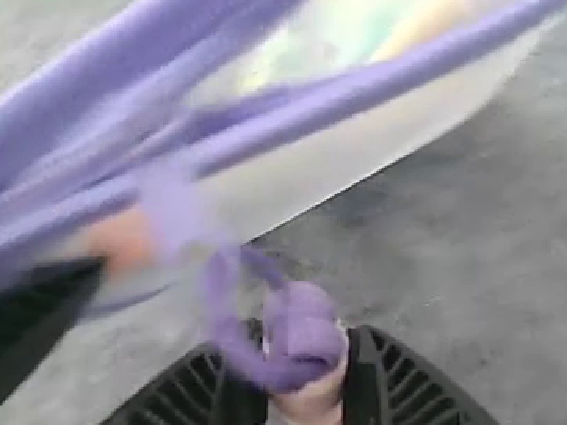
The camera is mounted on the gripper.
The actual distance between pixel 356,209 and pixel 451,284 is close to 53mm.
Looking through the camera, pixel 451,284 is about 257mm away.
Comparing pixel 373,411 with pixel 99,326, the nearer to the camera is pixel 373,411.
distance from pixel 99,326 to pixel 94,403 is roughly 31mm
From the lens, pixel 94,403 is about 258mm away.
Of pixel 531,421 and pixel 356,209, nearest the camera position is pixel 531,421.
